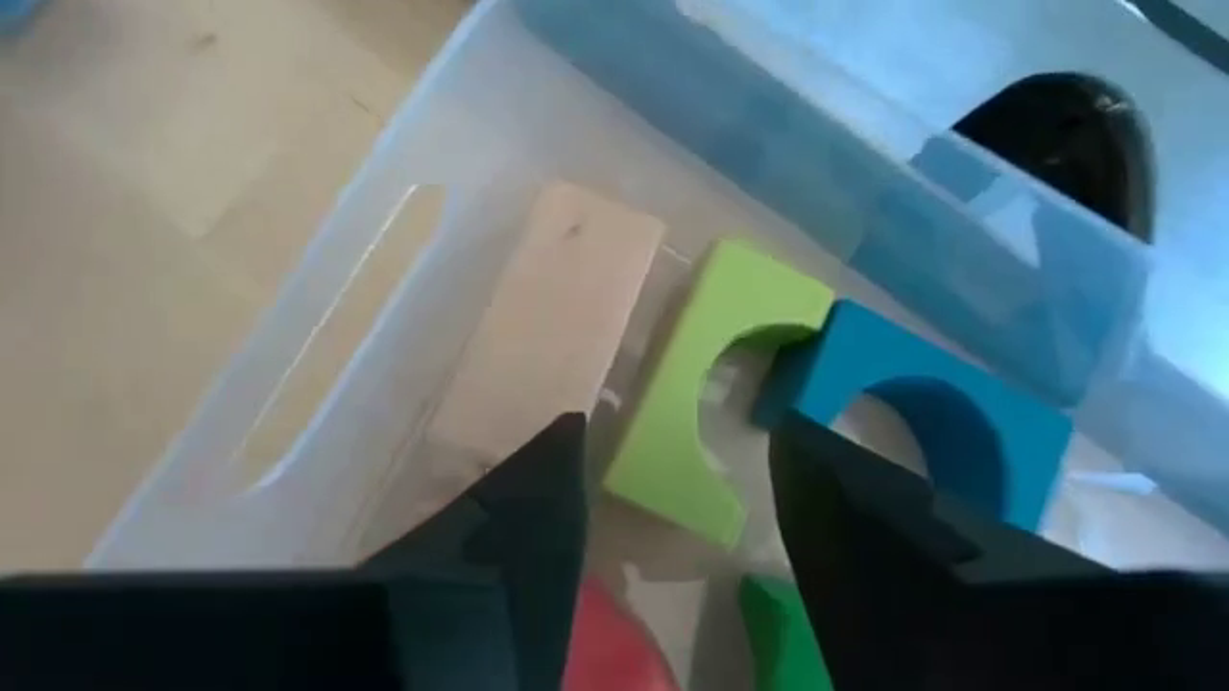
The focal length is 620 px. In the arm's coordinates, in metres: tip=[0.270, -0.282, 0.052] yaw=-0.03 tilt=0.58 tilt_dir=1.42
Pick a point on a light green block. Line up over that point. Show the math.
Light green block: at (671, 404)
Going straight down, the gripper lands at: (659, 450)
Error right in the image ~ 0.003 m
Error up in the image ~ 0.009 m
Image right, in the arm's axes = (cos(yaw), sin(yaw)) = (cos(-0.03), sin(-0.03)) = (1.000, -0.030)
Image up, in the arm's axes = (-sin(yaw), cos(yaw)) = (0.030, 1.000)
Move = error right * image right + error up * image up = 0.003 * (1.000, -0.030) + 0.009 * (0.030, 1.000) = (0.003, 0.009) m
Goal = tip + move = (0.270, -0.282) + (0.003, 0.009) = (0.273, -0.273) m
Length of the move = sqrt(0.003**2 + 0.009**2) = 0.009 m
Lined up already (within 0.02 m)? 0.009 < 0.02, so yes
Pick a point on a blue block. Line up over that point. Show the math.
Blue block: at (922, 411)
Going straight down, the gripper lands at: (659, 450)
Error right in the image ~ 0.068 m
Error up in the image ~ 0.010 m
Image right, in the arm's axes = (cos(yaw), sin(yaw)) = (cos(-0.03), sin(-0.03)) = (1.000, -0.030)
Image up, in the arm's axes = (-sin(yaw), cos(yaw)) = (0.030, 1.000)
Move = error right * image right + error up * image up = 0.068 * (1.000, -0.030) + 0.010 * (0.030, 1.000) = (0.068, 0.008) m
Goal = tip + move = (0.270, -0.282) + (0.068, 0.008) = (0.338, -0.274) m
Length of the move = sqrt(0.068**2 + 0.008**2) = 0.068 m
Lined up already (within 0.02 m)? 0.068 >= 0.02, so no
